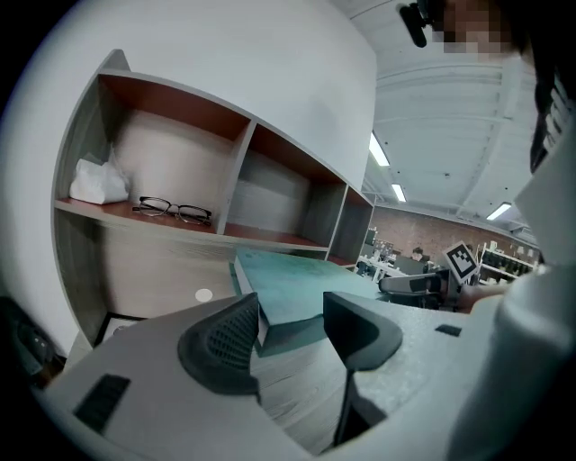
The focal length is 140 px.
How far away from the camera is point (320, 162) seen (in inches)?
11.82

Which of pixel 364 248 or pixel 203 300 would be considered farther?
pixel 364 248

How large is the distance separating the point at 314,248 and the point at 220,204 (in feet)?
0.829

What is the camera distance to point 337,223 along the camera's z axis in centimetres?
39.2

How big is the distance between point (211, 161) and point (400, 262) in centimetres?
257.7

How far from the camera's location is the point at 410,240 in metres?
3.777

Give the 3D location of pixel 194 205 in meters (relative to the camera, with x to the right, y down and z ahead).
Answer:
(-0.222, -0.054, 0.278)

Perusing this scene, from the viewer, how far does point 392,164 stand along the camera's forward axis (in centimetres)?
242.1

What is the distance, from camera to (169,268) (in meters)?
0.268

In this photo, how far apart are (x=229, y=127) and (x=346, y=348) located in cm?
35.7

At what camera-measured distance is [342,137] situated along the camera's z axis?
512 millimetres

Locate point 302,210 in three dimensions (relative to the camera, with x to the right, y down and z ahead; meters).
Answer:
(0.046, -0.066, 0.476)

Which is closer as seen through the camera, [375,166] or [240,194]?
[240,194]

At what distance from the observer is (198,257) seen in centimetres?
30.8

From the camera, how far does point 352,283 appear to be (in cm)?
15.4

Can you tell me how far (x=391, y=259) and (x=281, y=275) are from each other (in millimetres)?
4990

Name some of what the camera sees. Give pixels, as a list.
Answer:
- crumpled white cloth (99, 183)
- teal book (288, 284)

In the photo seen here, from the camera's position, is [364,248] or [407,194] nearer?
[364,248]
